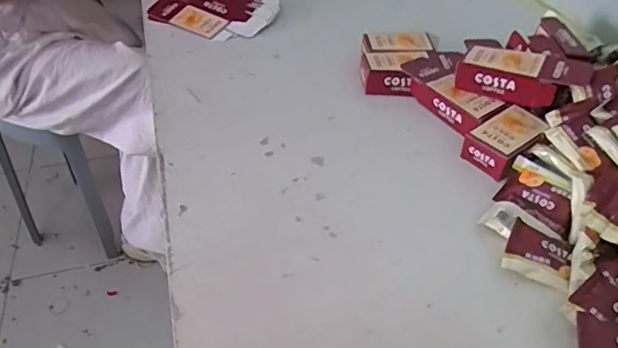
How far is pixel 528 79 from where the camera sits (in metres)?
0.577

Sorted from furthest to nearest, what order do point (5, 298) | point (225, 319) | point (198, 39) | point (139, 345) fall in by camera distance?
point (5, 298) > point (139, 345) > point (198, 39) > point (225, 319)

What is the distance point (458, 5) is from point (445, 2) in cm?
2.7

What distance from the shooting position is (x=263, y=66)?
0.698 m

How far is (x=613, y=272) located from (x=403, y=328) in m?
0.189

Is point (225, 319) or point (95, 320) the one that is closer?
point (225, 319)

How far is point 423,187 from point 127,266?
105.7 centimetres

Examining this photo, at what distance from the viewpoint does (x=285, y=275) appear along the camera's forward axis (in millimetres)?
461

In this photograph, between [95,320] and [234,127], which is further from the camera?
[95,320]

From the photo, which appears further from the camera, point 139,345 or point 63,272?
point 63,272

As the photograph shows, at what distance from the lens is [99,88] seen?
0.976 metres

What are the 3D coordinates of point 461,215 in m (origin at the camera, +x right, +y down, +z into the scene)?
(0.157, 0.043, 0.521)

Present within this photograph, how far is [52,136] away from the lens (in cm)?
110.4

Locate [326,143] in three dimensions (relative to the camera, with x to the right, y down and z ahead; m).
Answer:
(0.021, -0.036, 0.602)

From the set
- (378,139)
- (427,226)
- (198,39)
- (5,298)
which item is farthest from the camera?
(5,298)

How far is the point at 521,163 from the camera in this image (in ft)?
1.740

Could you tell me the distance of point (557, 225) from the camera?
49.4 cm

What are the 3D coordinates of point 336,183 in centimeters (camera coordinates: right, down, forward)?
(3.0, 1.0, 55.2)

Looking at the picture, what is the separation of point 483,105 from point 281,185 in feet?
0.860

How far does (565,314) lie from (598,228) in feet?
0.307

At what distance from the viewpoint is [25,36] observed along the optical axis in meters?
1.033

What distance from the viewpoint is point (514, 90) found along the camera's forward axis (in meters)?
0.587

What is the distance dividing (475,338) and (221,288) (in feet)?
0.727
